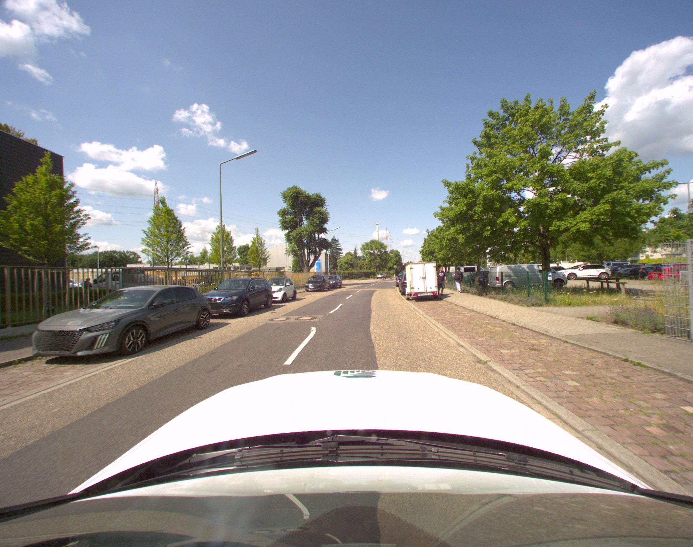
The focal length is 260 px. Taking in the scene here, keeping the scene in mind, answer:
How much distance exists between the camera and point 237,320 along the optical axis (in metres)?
9.64

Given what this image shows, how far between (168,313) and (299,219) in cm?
2978

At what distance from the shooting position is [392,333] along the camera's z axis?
6577mm

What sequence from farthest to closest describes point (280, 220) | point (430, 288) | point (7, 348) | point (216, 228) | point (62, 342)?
point (280, 220)
point (216, 228)
point (430, 288)
point (7, 348)
point (62, 342)

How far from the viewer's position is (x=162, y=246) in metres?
13.4

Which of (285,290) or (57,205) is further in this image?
(285,290)

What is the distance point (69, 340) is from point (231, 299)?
17.2 feet

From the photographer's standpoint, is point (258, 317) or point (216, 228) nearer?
point (258, 317)

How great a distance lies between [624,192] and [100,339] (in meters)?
16.7

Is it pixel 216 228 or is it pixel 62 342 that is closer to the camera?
pixel 62 342

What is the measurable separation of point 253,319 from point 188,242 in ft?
28.3

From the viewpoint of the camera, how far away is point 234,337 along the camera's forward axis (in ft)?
21.9

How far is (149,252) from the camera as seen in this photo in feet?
44.5

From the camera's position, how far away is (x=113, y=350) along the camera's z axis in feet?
17.6

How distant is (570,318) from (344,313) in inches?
276

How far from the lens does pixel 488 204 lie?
12.4 meters

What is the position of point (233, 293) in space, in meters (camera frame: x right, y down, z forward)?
(-4.75, 0.86, 10.41)

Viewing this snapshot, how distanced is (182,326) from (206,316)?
43.5 inches

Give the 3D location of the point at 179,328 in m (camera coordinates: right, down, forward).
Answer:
(-4.80, 1.56, 7.23)

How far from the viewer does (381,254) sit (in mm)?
79105

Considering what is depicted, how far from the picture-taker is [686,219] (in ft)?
59.0

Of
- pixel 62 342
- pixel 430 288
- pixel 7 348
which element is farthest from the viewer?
pixel 430 288

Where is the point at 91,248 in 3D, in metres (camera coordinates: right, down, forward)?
(-9.88, -0.88, 9.88)
